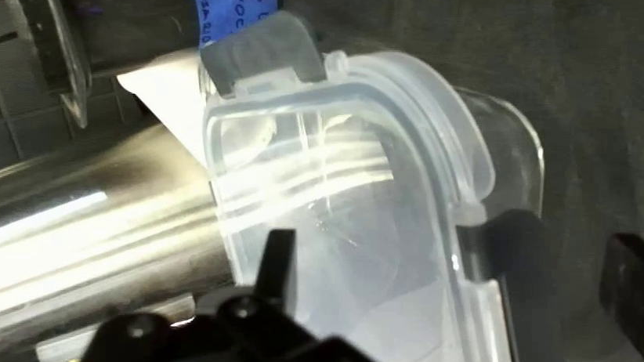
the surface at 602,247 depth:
195 millimeters
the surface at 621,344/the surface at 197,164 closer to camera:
The surface at 621,344
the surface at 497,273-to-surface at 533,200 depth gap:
59 millimeters
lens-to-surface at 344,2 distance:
281 millimeters
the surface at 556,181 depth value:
204 millimeters
